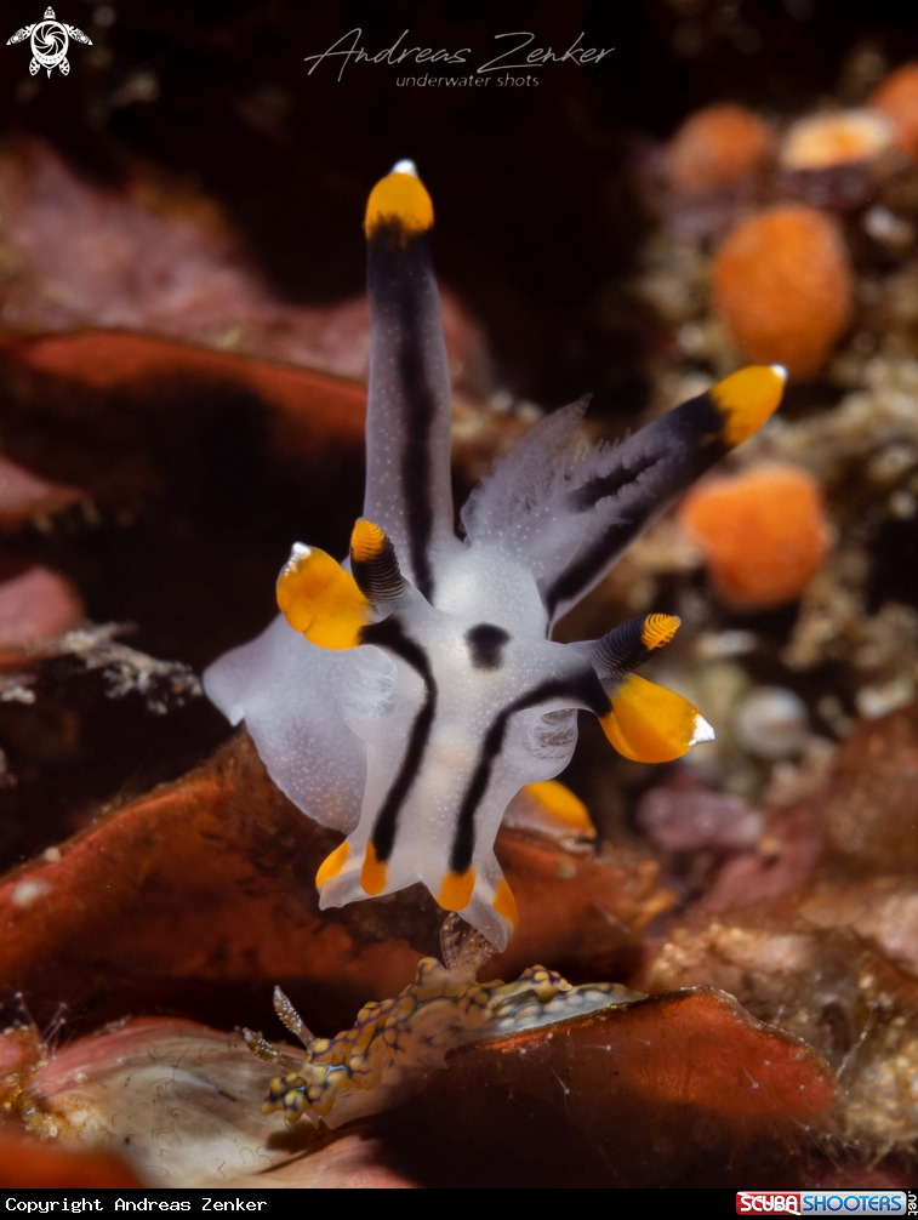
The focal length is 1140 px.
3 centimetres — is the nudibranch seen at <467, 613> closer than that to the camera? Yes.
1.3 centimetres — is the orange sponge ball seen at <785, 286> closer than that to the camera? No.
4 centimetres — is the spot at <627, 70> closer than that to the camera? Yes.
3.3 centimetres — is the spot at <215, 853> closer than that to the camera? Yes.
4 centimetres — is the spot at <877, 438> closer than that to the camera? Yes.
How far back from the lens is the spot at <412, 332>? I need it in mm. 18
